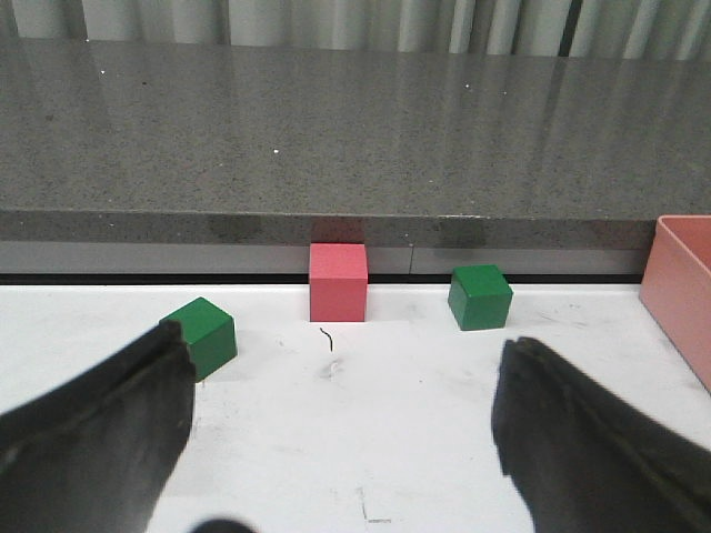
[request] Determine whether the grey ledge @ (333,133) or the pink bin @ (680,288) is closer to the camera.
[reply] pink bin
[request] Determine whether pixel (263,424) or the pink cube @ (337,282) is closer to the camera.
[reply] pixel (263,424)
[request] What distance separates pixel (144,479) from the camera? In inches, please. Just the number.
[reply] 3.7
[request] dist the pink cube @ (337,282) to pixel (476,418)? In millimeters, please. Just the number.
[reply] 180
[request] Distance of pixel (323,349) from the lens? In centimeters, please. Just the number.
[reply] 54.5
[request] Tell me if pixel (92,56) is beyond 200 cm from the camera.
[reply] no
